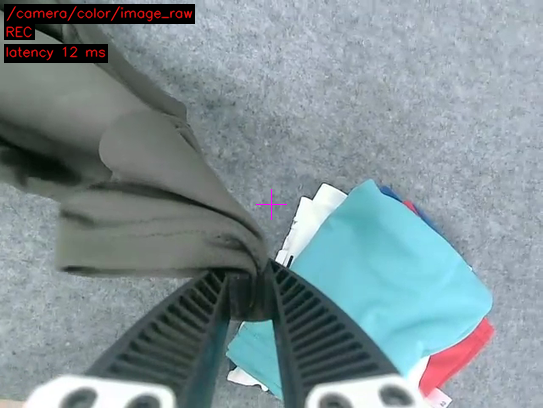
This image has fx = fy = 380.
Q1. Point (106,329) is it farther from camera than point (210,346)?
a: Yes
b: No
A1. a

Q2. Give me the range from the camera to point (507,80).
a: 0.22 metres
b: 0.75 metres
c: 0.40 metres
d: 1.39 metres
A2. c

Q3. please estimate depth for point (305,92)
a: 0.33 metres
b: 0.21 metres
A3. a

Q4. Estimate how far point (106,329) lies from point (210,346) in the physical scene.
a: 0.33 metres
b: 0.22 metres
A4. b

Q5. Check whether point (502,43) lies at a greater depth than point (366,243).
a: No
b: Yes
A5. b

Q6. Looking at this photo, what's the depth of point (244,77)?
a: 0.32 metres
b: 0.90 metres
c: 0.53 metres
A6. a

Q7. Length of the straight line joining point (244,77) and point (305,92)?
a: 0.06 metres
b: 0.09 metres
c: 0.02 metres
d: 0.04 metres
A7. a

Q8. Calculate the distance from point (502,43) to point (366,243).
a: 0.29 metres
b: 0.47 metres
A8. a

